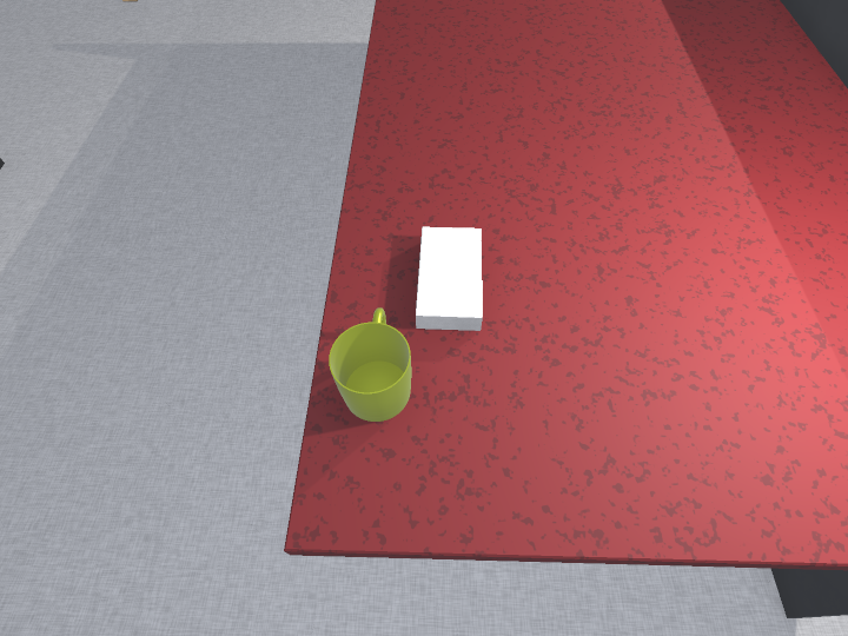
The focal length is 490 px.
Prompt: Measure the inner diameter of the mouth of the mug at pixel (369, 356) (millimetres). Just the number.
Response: 78

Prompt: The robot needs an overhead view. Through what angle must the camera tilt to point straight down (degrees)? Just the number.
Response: 33

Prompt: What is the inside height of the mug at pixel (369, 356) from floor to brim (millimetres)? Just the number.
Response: 77

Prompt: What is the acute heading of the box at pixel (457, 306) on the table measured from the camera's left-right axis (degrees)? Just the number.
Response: 87

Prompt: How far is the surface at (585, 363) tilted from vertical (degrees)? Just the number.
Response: 90

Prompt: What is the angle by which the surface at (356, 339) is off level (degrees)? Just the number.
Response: 89

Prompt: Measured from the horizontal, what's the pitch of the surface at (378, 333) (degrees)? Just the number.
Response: 89

